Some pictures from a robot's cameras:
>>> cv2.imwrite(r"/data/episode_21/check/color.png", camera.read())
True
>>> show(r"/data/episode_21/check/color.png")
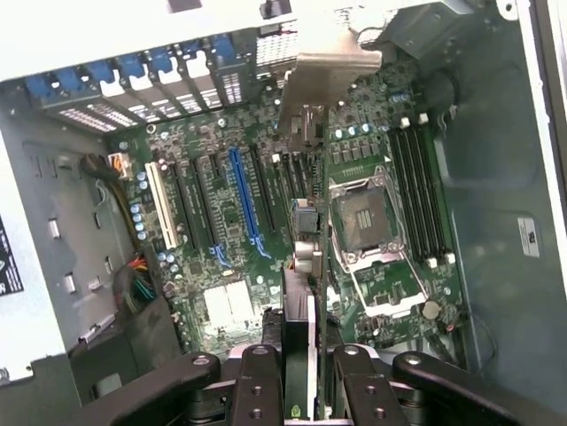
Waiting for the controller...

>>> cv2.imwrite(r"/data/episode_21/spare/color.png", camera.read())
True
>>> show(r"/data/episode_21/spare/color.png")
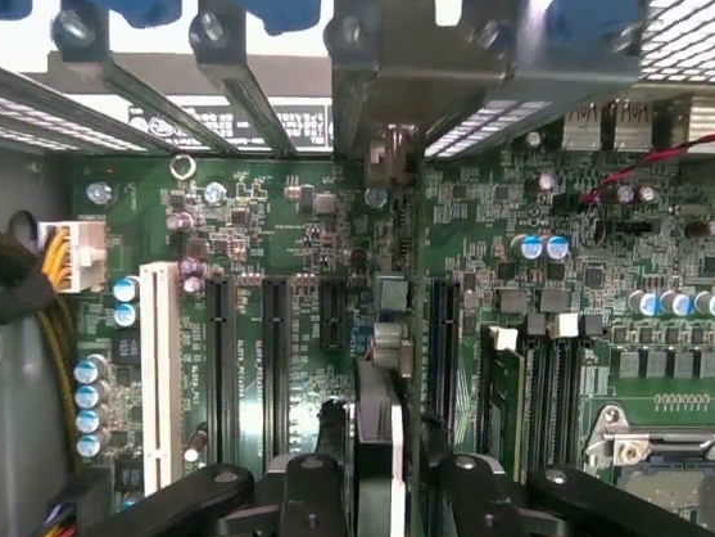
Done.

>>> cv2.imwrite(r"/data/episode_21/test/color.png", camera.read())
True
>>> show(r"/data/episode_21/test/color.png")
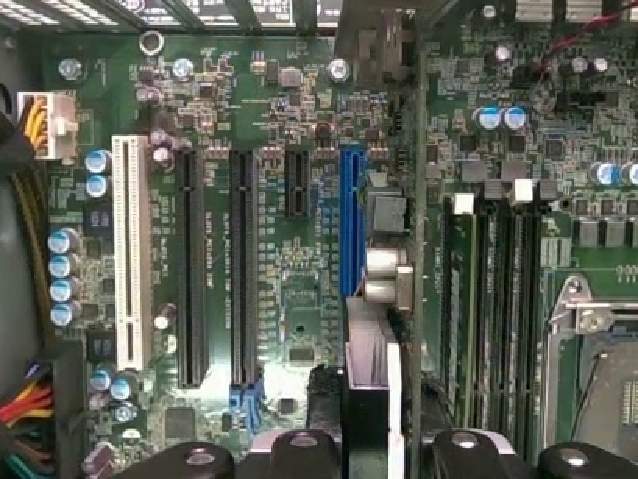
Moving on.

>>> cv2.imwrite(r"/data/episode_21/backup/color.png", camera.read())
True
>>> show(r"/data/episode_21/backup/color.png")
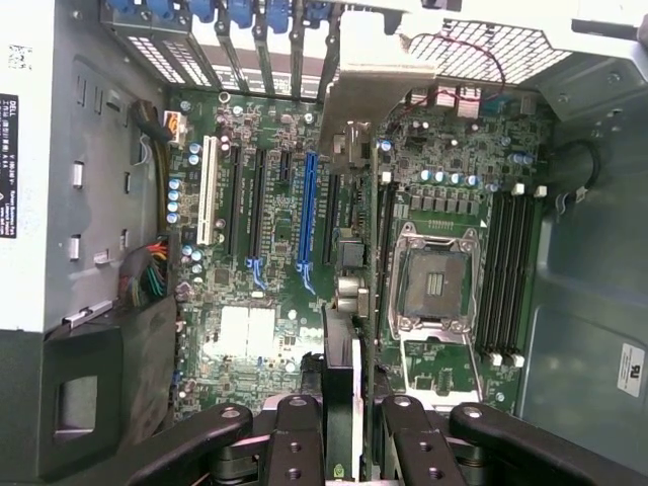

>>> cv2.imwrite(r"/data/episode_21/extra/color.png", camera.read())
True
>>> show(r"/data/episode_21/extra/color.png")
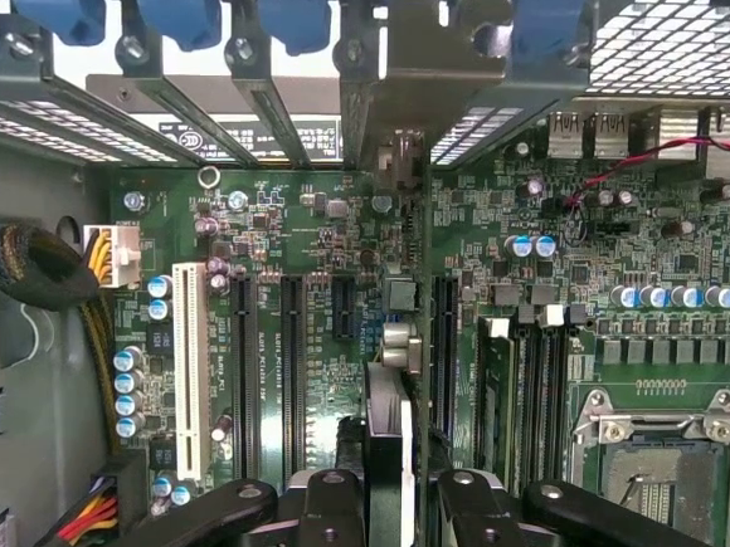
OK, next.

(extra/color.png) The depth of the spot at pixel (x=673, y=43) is 0.123 m.
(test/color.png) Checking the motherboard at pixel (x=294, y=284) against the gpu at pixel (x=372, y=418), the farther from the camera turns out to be the motherboard.
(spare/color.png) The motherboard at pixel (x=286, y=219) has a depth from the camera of 0.184 m.
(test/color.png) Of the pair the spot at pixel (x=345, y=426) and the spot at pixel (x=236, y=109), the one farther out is the spot at pixel (x=236, y=109).
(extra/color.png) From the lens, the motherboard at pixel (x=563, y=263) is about 0.206 m away.
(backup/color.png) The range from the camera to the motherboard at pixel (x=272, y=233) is 0.334 m.
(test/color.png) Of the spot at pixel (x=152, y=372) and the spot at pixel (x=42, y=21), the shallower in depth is the spot at pixel (x=42, y=21).
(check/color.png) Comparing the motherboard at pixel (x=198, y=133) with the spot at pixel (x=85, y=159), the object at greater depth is the motherboard at pixel (x=198, y=133).
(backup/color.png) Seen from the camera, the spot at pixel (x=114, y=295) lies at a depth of 0.260 m.
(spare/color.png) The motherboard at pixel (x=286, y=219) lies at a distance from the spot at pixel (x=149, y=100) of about 0.087 m.
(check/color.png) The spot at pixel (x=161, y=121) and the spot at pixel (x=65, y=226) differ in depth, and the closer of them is the spot at pixel (x=65, y=226).
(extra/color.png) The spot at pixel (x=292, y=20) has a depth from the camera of 0.084 m.
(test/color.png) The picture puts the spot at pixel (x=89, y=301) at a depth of 0.239 m.
